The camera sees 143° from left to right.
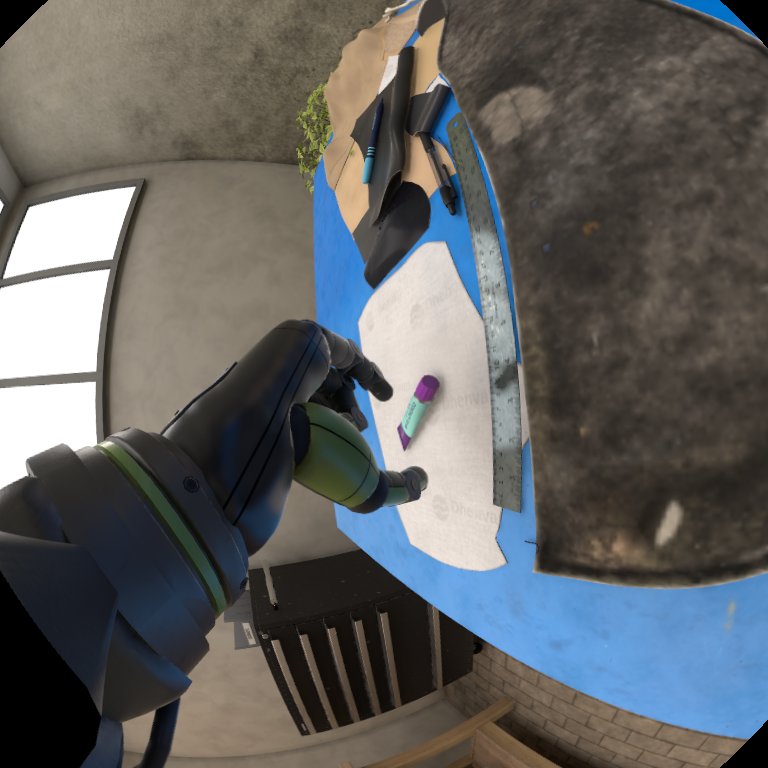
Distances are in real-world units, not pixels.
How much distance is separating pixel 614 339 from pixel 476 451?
0.128 meters

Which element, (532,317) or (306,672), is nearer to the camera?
(532,317)

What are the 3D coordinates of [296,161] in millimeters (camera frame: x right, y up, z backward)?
(-528, 1343, -1466)

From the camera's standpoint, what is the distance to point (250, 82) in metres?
0.838

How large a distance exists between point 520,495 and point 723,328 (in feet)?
0.496

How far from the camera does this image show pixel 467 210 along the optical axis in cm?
20.4

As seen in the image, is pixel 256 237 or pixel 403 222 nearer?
pixel 403 222

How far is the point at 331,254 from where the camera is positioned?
52.3 cm

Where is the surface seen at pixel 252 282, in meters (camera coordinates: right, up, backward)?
(-0.622, 0.480, -1.310)

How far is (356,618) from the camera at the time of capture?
0.826m

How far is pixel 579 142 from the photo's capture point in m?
0.109

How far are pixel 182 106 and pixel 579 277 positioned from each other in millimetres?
1847

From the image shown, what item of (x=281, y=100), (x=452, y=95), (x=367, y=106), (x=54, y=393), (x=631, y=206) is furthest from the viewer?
(x=281, y=100)

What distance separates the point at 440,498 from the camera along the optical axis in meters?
0.257

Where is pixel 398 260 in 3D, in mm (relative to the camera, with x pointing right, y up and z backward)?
(15, 129, -304)

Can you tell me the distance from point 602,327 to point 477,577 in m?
0.209

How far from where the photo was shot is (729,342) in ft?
0.212

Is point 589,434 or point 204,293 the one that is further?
point 204,293

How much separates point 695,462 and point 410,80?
431mm

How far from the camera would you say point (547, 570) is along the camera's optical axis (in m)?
0.148

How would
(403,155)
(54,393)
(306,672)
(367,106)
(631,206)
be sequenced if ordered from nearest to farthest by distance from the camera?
(631,206) → (403,155) → (367,106) → (306,672) → (54,393)

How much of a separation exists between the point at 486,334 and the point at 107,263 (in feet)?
5.450

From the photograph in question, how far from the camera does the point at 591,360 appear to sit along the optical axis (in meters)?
0.131
